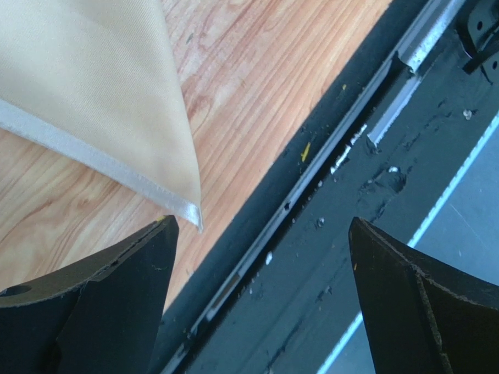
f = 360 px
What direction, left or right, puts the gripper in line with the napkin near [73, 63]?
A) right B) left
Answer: B
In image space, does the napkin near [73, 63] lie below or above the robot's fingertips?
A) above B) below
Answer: A
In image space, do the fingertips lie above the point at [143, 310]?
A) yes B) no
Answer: A
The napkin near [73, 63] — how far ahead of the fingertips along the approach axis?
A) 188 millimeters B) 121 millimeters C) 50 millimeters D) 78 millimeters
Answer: C
